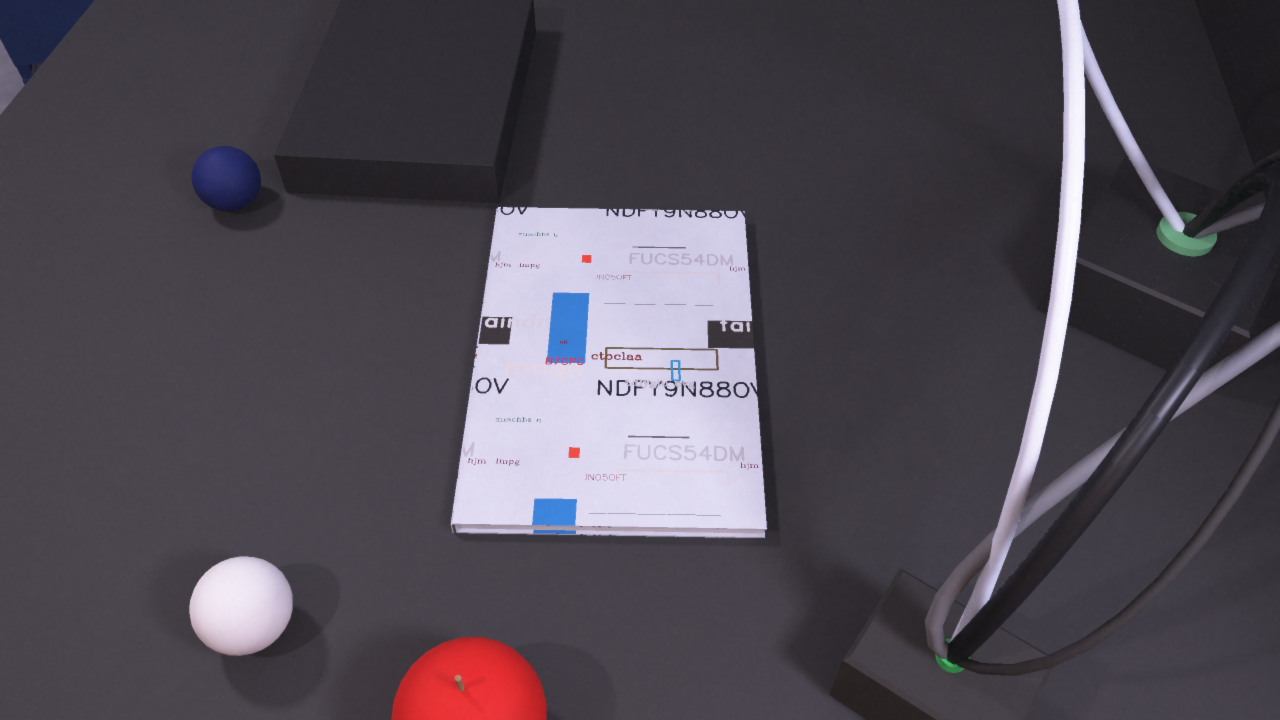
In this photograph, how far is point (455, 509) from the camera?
0.512 m

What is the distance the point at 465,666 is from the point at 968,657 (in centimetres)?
20.0

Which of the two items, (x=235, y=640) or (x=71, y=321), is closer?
(x=235, y=640)

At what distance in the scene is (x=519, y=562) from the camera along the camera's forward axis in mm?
504

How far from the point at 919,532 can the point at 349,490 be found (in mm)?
284

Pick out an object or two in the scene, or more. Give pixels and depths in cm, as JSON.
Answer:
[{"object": "book", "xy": [614, 379], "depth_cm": 56.3}]

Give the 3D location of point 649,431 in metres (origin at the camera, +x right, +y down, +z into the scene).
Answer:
(0.005, 0.037, 0.542)

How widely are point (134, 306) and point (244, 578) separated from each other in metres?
0.232

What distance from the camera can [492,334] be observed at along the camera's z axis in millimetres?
582

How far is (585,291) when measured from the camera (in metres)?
0.603

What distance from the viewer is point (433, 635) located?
18.91 inches

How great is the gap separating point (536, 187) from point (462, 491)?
234 millimetres

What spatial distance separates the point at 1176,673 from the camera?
47.2cm

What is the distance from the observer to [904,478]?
536mm

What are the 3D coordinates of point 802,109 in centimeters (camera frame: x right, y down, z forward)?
(11.2, -17.3, 72.5)

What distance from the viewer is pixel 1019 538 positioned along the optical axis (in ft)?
1.689

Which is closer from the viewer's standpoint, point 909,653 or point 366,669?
point 909,653
